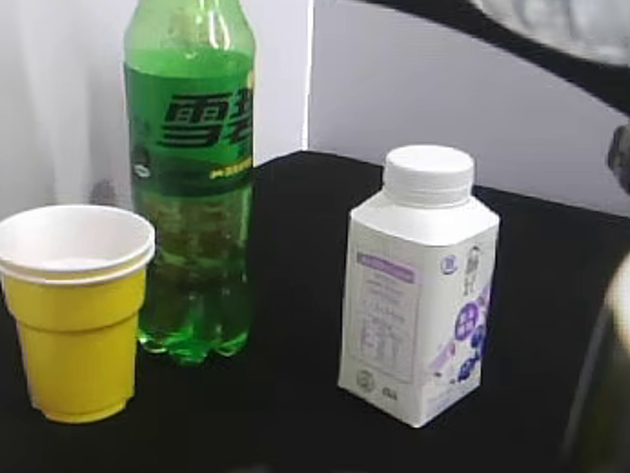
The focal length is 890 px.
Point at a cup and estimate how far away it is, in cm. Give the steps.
Pixel: (70, 372)
Edge pixels: (71, 204), (71, 422)
Apparent size = 422 - 204 = 218 px
Physical size ≈ 10.3 cm
Distance from the camera = focal length · physical size / apparent size = 890 · 10.3 / 218 = 42.1 cm
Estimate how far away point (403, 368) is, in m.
0.41
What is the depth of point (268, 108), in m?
0.76
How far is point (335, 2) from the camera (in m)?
0.77
